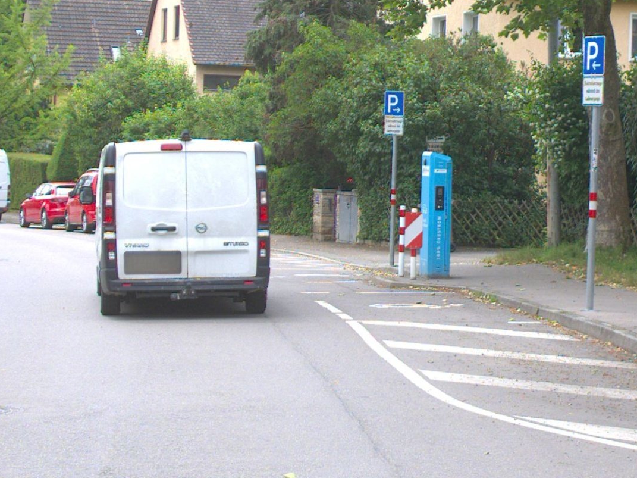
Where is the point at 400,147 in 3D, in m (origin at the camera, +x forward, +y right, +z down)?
(42.48, 1.71, -1.89)

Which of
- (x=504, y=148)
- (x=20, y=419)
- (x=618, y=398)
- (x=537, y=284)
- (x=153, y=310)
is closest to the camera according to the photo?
(x=20, y=419)

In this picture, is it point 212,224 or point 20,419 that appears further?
point 212,224

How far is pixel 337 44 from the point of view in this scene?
150ft

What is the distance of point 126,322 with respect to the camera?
21520 millimetres

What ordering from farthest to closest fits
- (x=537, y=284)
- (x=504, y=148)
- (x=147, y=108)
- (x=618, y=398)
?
(x=147, y=108), (x=504, y=148), (x=537, y=284), (x=618, y=398)

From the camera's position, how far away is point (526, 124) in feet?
138

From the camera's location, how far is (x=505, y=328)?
2102cm

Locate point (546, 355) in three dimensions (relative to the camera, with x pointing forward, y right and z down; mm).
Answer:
(18248, 2036, 1039)

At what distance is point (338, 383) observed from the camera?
15.7m

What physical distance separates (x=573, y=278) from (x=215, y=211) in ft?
28.8

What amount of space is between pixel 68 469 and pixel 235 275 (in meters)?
10.7

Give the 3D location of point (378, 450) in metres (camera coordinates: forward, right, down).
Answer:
(11.64, 0.34, 1.20)

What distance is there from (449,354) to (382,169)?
25774 millimetres

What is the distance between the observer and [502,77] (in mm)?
42581

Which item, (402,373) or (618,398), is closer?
(618,398)

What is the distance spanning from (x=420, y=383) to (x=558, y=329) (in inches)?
228

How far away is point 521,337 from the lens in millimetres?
20273

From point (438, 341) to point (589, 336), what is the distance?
1799 millimetres

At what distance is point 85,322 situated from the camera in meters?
21.5

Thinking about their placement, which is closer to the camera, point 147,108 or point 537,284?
point 537,284

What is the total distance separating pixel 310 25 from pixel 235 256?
88.5ft

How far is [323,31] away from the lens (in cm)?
4636
